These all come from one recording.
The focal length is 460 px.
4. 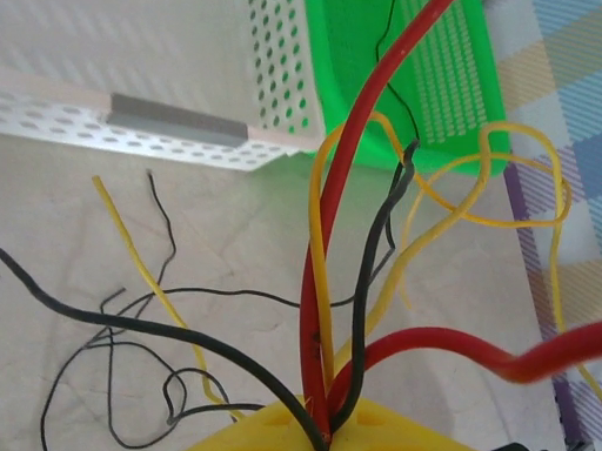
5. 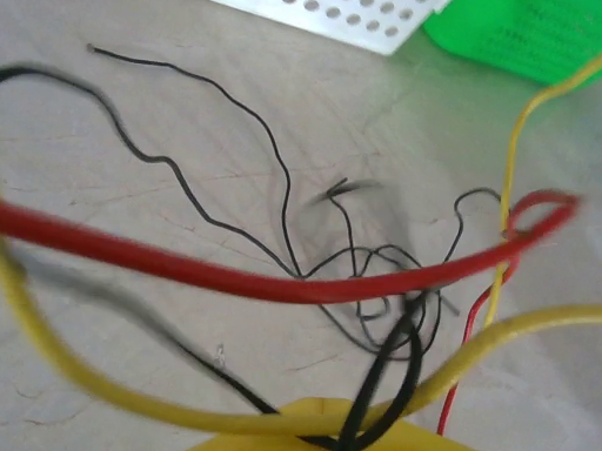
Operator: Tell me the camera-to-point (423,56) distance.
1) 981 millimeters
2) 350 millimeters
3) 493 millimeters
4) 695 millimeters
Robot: 2) 350 millimeters
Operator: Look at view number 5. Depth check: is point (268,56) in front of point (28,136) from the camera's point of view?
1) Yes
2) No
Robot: 2) No
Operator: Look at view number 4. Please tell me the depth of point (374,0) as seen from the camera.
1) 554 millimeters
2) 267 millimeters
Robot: 1) 554 millimeters
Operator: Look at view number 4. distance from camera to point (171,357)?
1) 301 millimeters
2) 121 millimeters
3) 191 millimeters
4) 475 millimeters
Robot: 1) 301 millimeters
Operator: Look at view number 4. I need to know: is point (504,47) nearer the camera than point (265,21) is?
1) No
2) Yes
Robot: 1) No
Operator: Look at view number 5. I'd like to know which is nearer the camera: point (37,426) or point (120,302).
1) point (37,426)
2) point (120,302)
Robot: 1) point (37,426)
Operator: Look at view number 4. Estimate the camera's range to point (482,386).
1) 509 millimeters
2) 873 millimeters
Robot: 1) 509 millimeters
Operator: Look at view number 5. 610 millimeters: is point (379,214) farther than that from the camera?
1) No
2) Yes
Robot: 1) No
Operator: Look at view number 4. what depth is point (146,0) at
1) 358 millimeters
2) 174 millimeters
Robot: 1) 358 millimeters
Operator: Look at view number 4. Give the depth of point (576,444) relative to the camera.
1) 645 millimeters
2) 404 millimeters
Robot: 1) 645 millimeters
